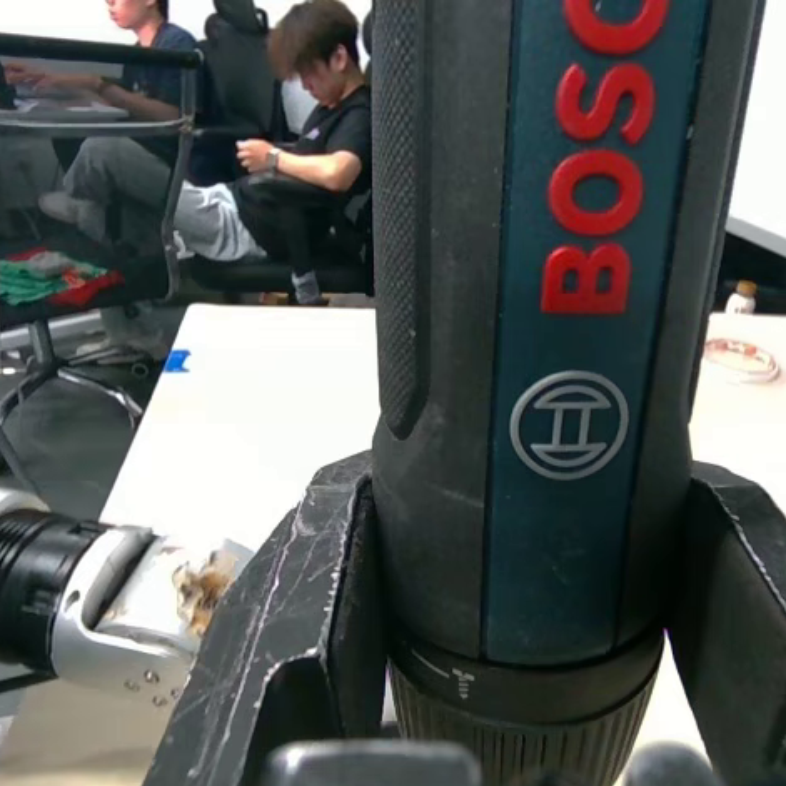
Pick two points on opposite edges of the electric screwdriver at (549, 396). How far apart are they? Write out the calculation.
True size ≈ 3.2 cm
Endpoints: (381, 396), (691, 396)
Apparent size = 691 − 381 = 310 px
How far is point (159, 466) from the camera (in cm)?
44.3
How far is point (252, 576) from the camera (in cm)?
6.5
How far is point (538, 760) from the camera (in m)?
0.08
